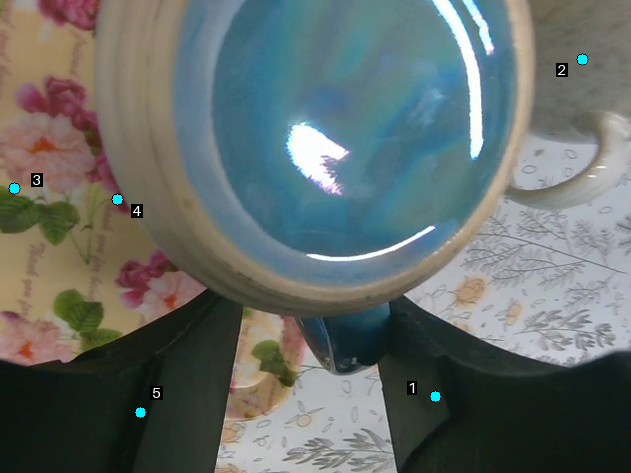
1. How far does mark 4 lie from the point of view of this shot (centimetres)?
16.3 cm
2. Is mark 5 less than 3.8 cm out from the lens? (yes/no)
no
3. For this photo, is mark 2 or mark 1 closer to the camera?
mark 1
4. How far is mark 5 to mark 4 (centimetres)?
12.2 cm
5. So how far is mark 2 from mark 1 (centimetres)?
13.6 cm
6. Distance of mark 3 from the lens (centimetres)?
15.1 cm
